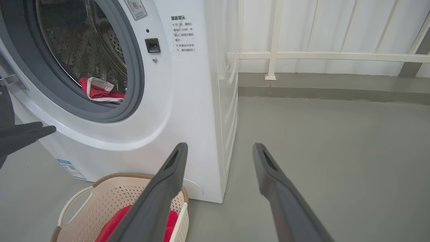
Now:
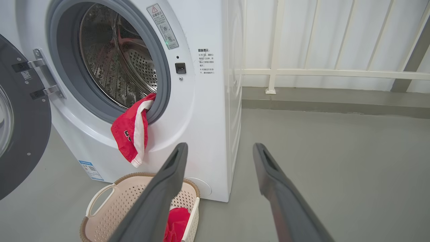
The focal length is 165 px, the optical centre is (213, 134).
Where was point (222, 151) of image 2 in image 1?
[212, 149]
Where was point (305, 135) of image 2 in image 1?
[307, 125]
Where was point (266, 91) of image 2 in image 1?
[266, 77]
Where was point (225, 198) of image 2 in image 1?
[218, 199]
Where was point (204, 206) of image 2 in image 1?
[195, 208]
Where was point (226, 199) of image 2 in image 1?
[220, 200]
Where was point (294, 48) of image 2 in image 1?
[296, 28]
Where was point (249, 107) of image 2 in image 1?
[246, 94]
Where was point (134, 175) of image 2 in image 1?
[115, 176]
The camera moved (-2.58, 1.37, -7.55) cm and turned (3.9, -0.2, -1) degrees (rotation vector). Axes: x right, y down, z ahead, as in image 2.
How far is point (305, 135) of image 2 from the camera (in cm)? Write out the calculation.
In image 1: (307, 125)
Lens distortion: small
Without the rotation = (307, 125) rotated by (-3.9, 0.2, 1) degrees = (308, 138)
Parallax in x = 308 − 305 = 3 px, too small to triangulate
Depth ≈ 91.3 cm
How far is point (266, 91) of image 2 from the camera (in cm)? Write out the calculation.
In image 1: (266, 77)
Lens distortion: small
Without the rotation = (266, 77) rotated by (-3.9, 0.2, 1) degrees = (266, 90)
Parallax in y = 90 − 91 = -1 px, too small to triangulate
Depth ≈ 125.3 cm
